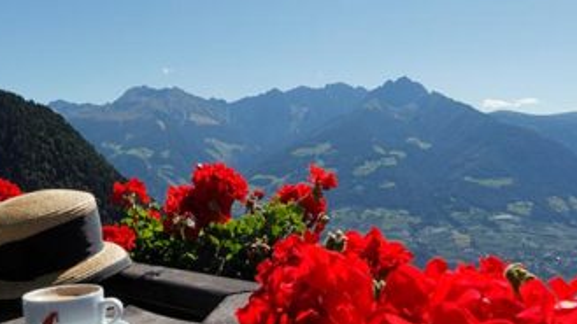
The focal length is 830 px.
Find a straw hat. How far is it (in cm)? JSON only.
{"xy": [39, 246], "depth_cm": 120.9}
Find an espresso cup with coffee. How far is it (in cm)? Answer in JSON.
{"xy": [69, 314], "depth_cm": 96.3}
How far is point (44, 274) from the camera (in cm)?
122.7
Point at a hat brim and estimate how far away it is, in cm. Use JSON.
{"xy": [65, 275], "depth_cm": 121.9}
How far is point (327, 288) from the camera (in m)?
0.57
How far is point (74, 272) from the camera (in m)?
1.23
